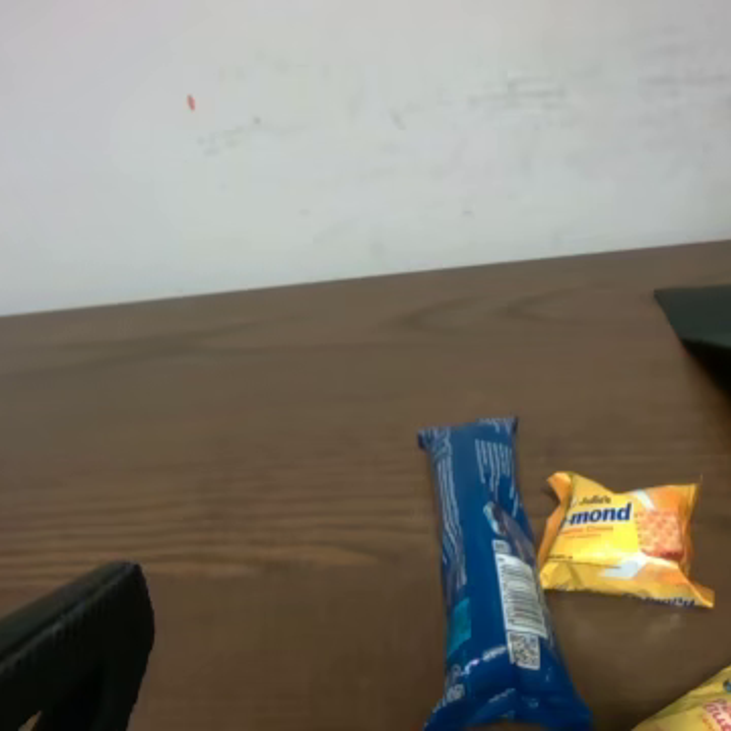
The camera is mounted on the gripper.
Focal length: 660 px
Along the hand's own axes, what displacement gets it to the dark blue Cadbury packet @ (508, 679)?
Right: 0.8 in / down: 4.8 in / forward: 3.2 in.
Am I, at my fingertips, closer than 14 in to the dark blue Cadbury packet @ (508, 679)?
Yes.
